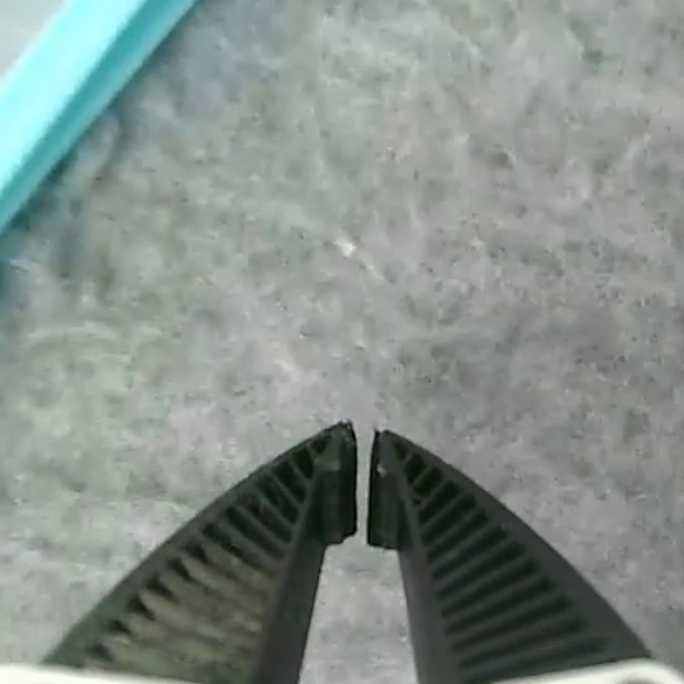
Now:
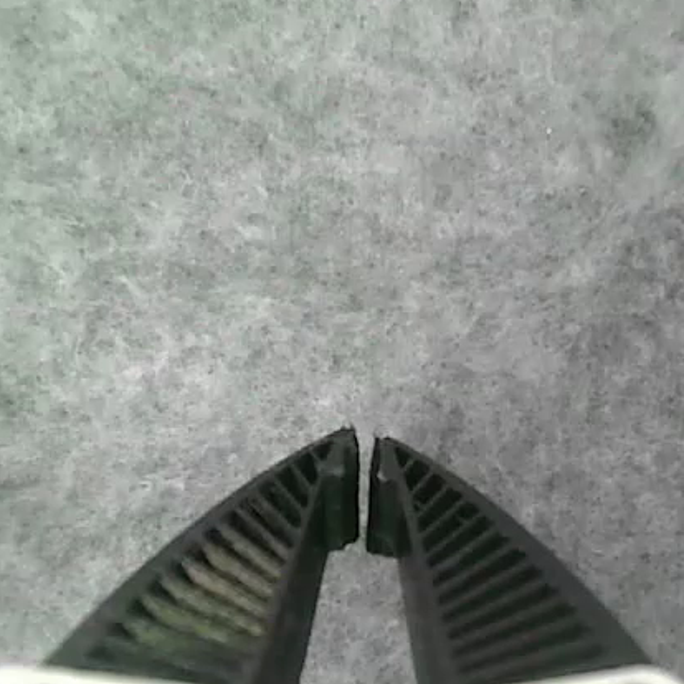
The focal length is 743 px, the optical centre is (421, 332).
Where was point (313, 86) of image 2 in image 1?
[492, 467]
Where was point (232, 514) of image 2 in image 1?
on the gripper
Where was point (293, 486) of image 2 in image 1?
on the gripper
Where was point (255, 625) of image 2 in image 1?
on the gripper
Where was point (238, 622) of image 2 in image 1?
on the gripper
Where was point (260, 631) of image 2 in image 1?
on the gripper
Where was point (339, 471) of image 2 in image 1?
on the gripper
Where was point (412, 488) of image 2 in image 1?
on the gripper
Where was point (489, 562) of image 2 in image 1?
on the gripper
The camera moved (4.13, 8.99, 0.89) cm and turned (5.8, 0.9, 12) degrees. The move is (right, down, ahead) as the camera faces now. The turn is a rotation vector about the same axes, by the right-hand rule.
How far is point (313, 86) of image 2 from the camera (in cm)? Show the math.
Same point in image 1: (492, 467)
Lens distortion: small
Corrected for the turn = (492, 467) rotated by (-5.8, -0.9, -12) degrees = (517, 528)
Shift in y = 528 − 86 = 442 px
Pixels from centre = 528 − 332 = 196 px
Depth = (focal length × move down − pixels from centre × move ahead) ÷ shift = (743 × 8.99 − 196 × 0.89) ÷ 442 = (6679.57 − 174.44) ÷ 442 = 6505.13 ÷ 442 = 14.7 cm
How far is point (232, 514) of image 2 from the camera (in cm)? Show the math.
Same point in image 1: it moves with the camera, so can't triangulate
Depth by eye ≈ 10.5 cm
